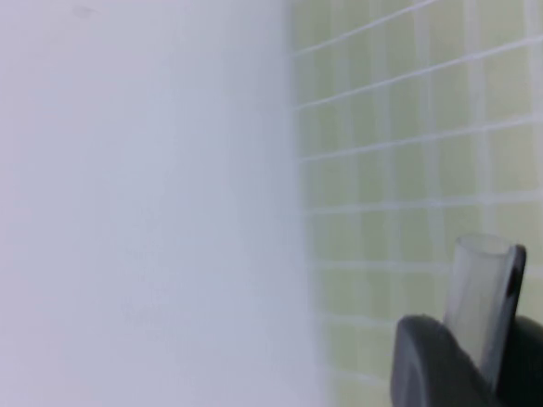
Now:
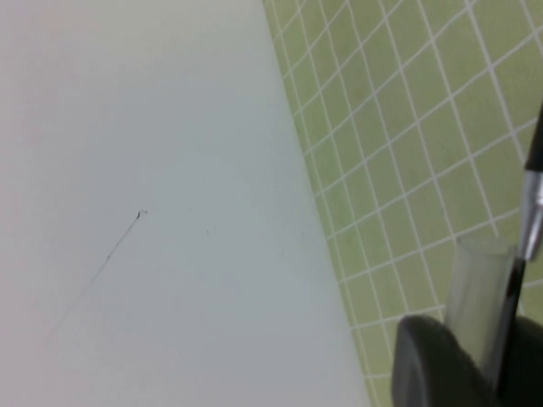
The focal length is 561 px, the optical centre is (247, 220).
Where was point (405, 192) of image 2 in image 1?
[478, 54]
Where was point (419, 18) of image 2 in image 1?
out of view
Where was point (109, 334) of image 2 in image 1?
[95, 162]
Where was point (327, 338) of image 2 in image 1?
[328, 213]
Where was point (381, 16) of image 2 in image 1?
out of view
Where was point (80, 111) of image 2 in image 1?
out of view
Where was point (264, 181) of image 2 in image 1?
[292, 21]
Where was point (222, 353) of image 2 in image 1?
[218, 208]
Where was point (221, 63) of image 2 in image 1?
out of view
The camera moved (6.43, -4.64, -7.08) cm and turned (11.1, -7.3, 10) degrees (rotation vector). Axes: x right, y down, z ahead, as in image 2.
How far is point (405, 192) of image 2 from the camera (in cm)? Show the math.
Same point in image 1: (478, 54)
Lens distortion: small
Without the rotation = (478, 54) rotated by (-11.1, 7.3, -10) degrees = (529, 117)
Disparity in x = 529 - 405 = 124 px
Pixels from centre = 529 - 247 = 282 px
Depth = (focal length * move right - pixels from centre * move ahead) / disparity = (561 * 6.43 - 282 * (-7.08)) / 124 = (3607.23 - (-1996.56)) / 124 = 5603.79 / 124 = 45.2 cm
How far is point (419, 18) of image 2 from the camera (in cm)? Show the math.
Same point in image 1: out of view, so can't triangulate
Depth ≈ 41.5 cm
